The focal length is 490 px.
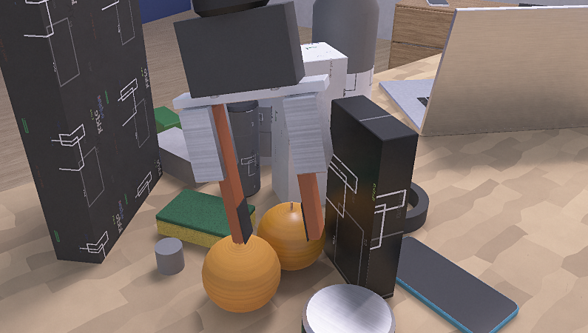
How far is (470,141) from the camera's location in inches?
32.47

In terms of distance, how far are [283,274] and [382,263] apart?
11.8 centimetres

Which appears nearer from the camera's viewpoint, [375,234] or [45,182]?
[375,234]

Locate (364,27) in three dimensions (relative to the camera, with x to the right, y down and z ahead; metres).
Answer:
(0.089, -0.177, 0.622)

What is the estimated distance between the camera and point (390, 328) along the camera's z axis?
43.2cm

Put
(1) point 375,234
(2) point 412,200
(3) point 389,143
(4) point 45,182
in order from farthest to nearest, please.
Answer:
(2) point 412,200
(4) point 45,182
(1) point 375,234
(3) point 389,143

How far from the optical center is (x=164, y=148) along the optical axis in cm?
70.4

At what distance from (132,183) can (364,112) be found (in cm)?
32.1

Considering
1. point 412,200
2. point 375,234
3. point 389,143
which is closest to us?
point 389,143

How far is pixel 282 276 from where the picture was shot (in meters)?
0.537

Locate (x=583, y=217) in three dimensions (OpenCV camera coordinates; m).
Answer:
(0.379, 0.066, 0.642)

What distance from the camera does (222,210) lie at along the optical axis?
59.5 cm

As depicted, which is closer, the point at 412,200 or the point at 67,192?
the point at 67,192

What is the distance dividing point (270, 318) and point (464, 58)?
0.488m

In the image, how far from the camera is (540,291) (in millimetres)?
523

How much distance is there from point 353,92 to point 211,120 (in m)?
0.422

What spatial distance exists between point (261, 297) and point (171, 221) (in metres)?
0.172

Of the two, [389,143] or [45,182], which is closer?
[389,143]

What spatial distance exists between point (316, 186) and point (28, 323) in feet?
1.177

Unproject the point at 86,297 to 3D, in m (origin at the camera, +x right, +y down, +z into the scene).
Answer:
(-0.214, 0.135, 0.506)

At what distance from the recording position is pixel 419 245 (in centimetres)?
57.4

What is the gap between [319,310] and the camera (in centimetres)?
44.9

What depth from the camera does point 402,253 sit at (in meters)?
0.561
